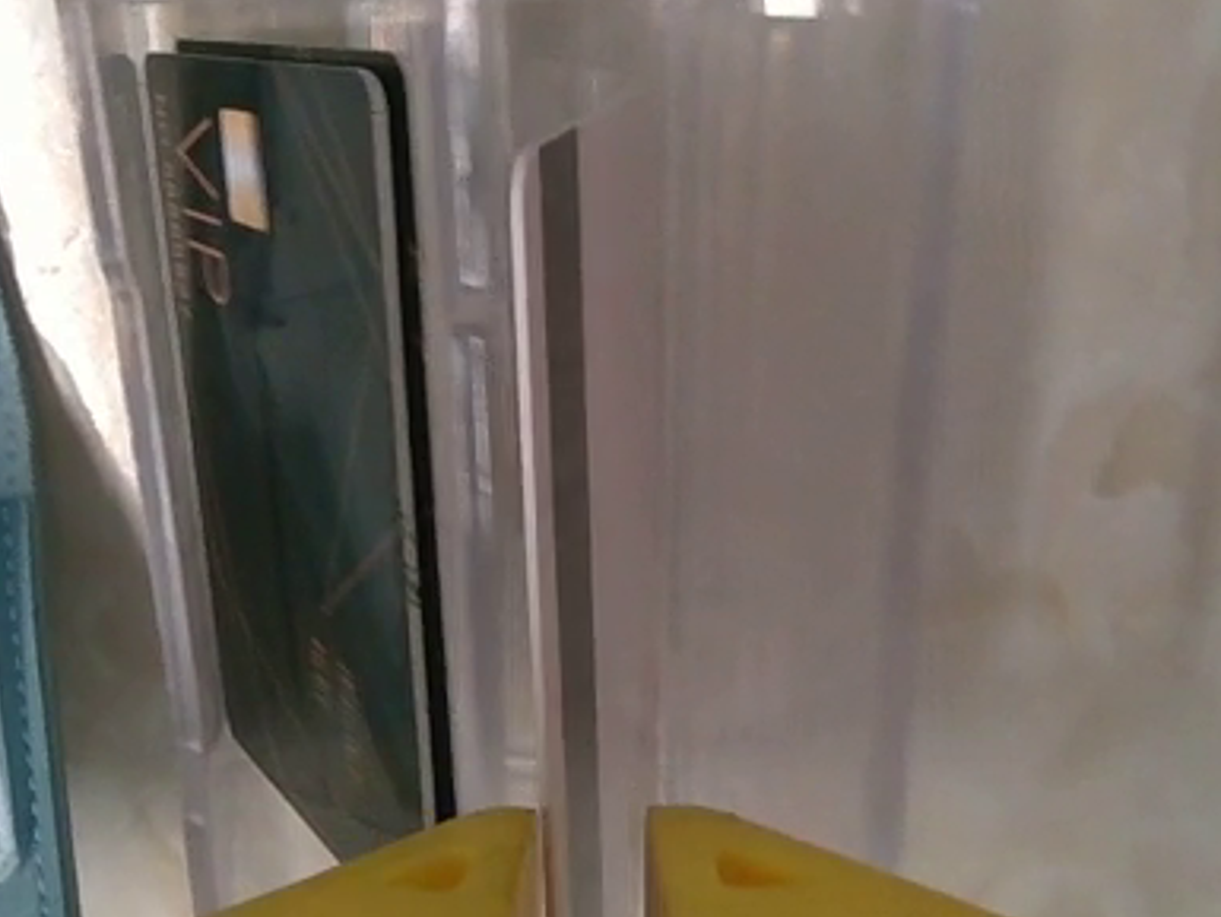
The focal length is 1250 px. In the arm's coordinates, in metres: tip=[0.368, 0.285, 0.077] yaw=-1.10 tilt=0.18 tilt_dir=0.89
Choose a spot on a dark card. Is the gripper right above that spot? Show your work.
Dark card: at (280, 144)
Going straight down, the gripper lands at: (626, 565)
Error right in the picture ≈ -0.030 m
Error up in the picture ≈ 0.050 m
Picture right, in the arm's axes = (cos(yaw), sin(yaw)) = (cos(-1.10), sin(-1.10)) = (0.454, -0.891)
Picture up, in the arm's axes = (-sin(yaw), cos(yaw)) = (0.891, 0.454)
Move = error right × picture right + error up × picture up = -0.030 × (0.454, -0.891) + 0.050 × (0.891, 0.454) = (0.031, 0.049) m
New position = tip + move = (0.368, 0.285) + (0.031, 0.049) = (0.399, 0.334) m
Length of the move = √(0.031² + 0.049²) = 0.058 m
Lined up (within 0.02 m)? 0.058 ≥ 0.02, so no
